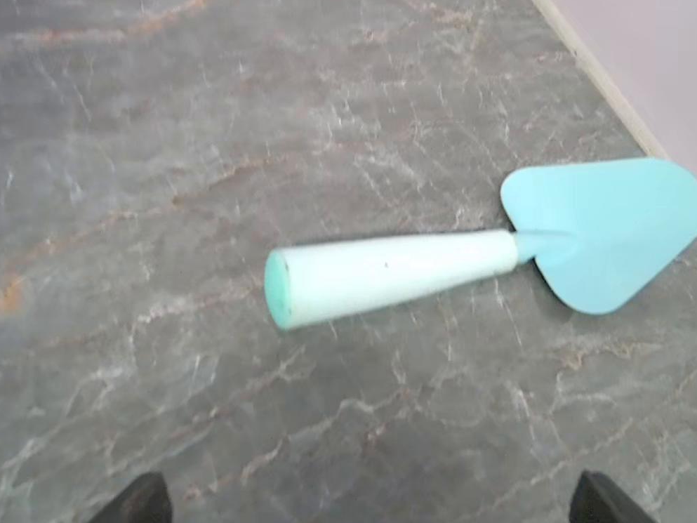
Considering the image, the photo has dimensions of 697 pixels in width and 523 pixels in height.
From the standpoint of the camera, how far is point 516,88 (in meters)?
0.27

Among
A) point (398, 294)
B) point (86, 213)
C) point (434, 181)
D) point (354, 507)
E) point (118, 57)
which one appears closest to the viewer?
point (354, 507)

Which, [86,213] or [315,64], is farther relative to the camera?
[315,64]

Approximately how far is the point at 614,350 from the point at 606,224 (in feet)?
0.19

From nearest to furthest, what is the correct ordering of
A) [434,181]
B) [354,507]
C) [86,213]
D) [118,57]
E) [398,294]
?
[354,507] → [398,294] → [86,213] → [434,181] → [118,57]

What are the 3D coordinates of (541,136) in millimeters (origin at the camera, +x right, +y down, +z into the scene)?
(107, -65, 254)

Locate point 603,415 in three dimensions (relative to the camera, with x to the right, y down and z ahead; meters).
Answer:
(0.095, 0.053, 0.174)

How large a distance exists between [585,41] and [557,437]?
316mm

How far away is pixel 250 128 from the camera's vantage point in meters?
0.24

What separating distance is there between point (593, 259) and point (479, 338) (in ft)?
0.21

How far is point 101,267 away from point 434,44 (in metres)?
0.22

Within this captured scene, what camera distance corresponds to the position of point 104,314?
179mm

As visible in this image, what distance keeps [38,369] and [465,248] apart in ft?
0.52

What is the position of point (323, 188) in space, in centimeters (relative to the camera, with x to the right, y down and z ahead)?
(-1.1, -3.2, 21.9)

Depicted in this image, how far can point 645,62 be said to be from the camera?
316mm

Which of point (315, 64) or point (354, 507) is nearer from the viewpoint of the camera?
point (354, 507)

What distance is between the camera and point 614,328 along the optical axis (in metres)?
0.19

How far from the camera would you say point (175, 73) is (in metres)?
0.25

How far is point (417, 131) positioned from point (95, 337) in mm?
171

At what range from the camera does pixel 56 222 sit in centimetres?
19.8

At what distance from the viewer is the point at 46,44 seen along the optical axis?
0.25 meters

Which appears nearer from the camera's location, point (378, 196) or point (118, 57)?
point (378, 196)

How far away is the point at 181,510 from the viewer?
14.9 cm
